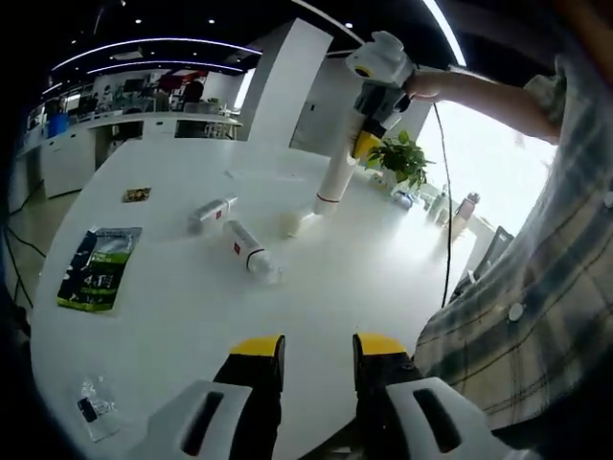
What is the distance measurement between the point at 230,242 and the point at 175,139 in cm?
84.4

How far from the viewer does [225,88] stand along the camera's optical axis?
3.94 meters

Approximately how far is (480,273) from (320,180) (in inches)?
38.97

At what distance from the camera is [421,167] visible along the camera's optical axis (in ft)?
3.14

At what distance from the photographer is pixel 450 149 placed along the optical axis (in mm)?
1779

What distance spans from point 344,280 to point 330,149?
305.0cm

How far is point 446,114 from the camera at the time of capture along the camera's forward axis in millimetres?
1686

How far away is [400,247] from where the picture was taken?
496 millimetres

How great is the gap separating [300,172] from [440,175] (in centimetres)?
199.5

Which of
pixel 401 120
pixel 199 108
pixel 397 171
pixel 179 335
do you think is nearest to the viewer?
pixel 179 335

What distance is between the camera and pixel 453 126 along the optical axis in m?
1.68

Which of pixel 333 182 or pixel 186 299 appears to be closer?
pixel 186 299

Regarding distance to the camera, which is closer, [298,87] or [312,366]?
[312,366]

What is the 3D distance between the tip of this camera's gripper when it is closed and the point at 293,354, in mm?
91

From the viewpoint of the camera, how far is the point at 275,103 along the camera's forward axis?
2237mm

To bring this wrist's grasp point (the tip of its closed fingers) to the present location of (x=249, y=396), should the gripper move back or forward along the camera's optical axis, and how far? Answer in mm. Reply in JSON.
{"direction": "back", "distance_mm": 74}

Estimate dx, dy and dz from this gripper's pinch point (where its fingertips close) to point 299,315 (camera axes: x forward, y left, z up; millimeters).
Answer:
(106, 16, -37)

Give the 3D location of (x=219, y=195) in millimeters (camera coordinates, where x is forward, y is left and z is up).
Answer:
(404, 211, 105)

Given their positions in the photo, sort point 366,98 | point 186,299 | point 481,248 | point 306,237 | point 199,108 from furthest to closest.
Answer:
point 199,108 > point 481,248 > point 306,237 > point 366,98 > point 186,299

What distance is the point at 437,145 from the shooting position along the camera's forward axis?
74.06 inches

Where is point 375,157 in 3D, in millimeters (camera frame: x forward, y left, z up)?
(1077, -356, 498)

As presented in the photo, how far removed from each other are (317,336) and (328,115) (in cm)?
343.2

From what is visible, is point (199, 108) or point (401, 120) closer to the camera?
point (401, 120)

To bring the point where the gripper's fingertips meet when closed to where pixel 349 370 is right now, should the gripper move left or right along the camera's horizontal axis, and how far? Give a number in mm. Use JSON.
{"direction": "right", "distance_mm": 39}

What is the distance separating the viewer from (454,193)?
6.096 ft

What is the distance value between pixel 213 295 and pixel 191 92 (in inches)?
170.90

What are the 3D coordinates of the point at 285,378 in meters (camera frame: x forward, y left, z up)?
(0.161, 0.028, -0.129)
